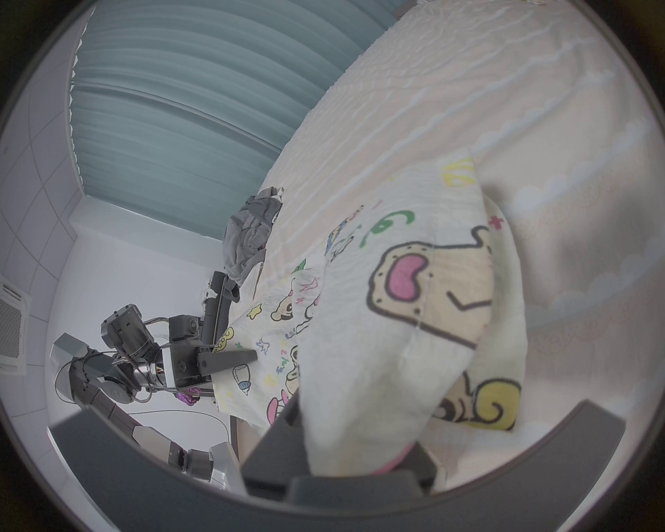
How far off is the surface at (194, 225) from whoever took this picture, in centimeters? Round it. 197 cm
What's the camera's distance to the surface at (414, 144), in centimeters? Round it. 18 cm
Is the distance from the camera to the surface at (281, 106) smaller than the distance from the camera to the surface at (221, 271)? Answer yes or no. Yes
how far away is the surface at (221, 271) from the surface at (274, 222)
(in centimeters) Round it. 206 cm
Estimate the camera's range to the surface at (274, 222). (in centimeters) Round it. 61 cm
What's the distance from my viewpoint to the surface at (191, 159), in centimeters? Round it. 122 cm
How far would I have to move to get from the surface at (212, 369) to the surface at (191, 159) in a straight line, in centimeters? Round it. 191 cm
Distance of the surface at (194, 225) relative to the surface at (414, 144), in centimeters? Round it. 264 cm
